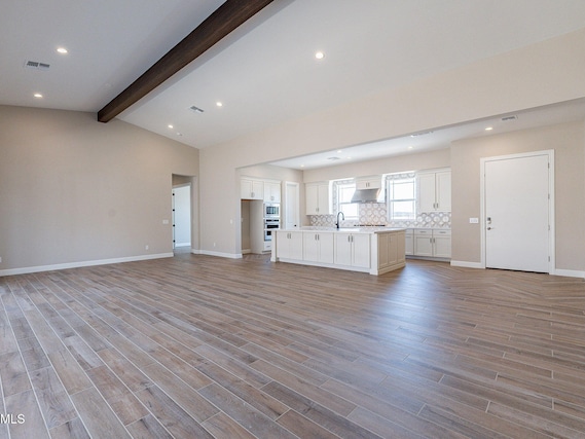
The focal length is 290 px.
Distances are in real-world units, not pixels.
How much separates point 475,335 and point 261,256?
635cm

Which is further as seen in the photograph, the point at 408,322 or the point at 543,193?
the point at 543,193

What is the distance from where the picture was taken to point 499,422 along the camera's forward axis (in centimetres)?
167

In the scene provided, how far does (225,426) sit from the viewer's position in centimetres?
160

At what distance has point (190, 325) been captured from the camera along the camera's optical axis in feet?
10.2

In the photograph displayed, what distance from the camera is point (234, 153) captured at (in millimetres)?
8114

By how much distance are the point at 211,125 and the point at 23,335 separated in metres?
5.77

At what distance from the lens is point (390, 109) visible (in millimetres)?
5073

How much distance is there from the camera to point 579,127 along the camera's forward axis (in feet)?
18.0

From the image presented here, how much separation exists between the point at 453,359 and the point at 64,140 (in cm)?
842

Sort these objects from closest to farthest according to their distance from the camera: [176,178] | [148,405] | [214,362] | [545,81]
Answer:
[148,405]
[214,362]
[545,81]
[176,178]

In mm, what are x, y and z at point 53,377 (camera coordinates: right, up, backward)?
(-1758, -1165, -2082)

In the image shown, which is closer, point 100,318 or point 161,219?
point 100,318

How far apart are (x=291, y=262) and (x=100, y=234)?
488cm

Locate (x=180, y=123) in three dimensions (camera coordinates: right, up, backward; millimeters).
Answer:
(-2897, 2461, -7430)

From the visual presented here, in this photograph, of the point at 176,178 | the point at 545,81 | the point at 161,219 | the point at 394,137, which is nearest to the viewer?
the point at 545,81

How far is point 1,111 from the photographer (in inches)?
230

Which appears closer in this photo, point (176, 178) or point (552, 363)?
point (552, 363)

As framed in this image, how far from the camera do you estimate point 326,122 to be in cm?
599

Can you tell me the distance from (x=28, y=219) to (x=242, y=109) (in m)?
5.27

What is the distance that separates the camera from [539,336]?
287 cm

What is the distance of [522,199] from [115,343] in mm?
7184

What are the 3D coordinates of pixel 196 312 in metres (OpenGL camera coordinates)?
(-1.18, -1.14, -3.56)
